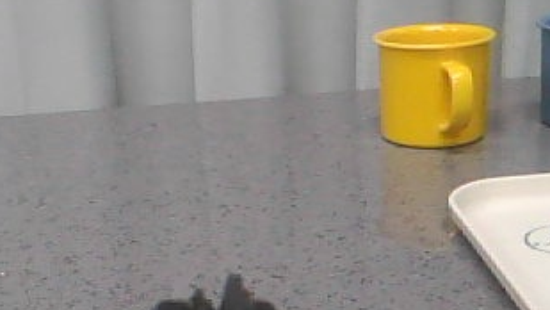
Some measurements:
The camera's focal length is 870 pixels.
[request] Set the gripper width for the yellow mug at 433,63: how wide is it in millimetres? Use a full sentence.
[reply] The estimated width of the yellow mug at 433,63 is 66mm.
